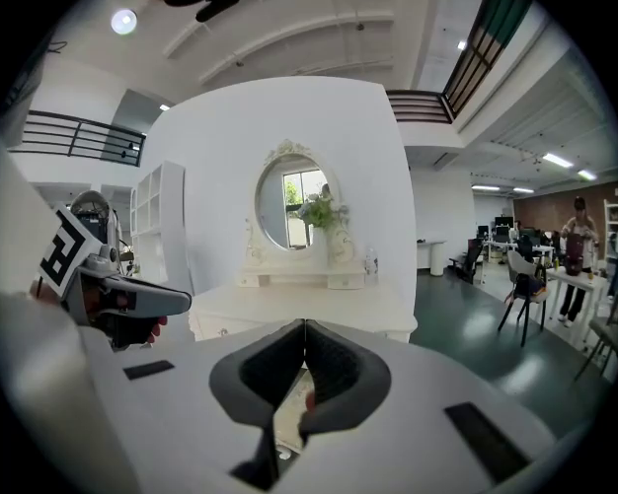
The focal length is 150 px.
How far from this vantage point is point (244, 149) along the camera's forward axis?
2.980 ft

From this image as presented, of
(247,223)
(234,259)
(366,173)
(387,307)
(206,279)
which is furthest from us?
(206,279)

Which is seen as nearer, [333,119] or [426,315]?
[333,119]

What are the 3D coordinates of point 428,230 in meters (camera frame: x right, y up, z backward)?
(2.691, 0.374, -2.821)

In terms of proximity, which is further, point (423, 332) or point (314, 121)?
point (423, 332)

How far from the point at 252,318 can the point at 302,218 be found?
48.6 centimetres

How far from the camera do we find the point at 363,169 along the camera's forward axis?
0.72 metres

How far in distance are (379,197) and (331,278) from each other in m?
0.49

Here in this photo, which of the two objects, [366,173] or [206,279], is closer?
[366,173]

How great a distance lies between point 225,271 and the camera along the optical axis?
1.08 metres

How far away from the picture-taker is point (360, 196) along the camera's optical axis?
743 millimetres

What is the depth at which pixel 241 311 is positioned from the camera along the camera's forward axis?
1.730 ft

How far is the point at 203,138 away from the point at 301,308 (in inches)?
66.64

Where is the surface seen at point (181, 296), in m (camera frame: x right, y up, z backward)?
(-0.157, -0.061, -0.145)

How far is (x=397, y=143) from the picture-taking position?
0.67 meters

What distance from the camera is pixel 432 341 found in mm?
1041

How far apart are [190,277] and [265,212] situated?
1136 mm

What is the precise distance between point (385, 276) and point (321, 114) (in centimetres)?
103.4

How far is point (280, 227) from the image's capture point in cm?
87.2

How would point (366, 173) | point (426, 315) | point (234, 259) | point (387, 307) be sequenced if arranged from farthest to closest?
point (426, 315)
point (234, 259)
point (366, 173)
point (387, 307)

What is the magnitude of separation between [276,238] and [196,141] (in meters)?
1.40

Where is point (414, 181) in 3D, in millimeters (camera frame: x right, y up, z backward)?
(2387, 1476, -2826)

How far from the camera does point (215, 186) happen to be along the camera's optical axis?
1.03 metres
